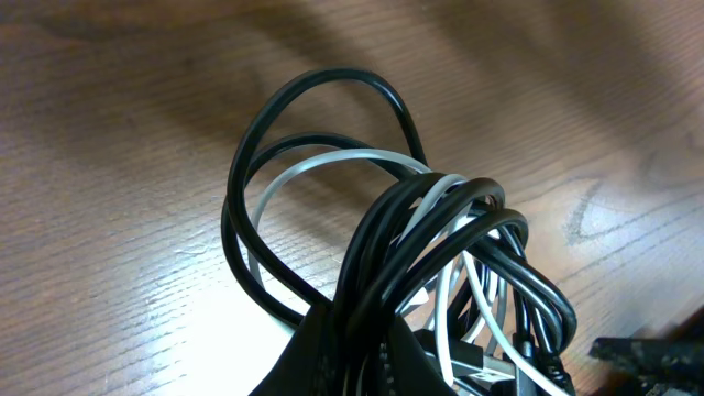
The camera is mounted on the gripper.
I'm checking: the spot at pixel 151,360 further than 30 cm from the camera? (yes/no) No
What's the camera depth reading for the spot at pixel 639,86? Around 30.7 cm
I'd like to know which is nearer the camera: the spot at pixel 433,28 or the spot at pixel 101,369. The spot at pixel 101,369
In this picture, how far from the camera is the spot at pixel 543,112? Around 26.5 cm
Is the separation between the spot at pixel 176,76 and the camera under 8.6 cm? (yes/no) No
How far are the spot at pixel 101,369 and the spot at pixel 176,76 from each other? Around 14.4 cm
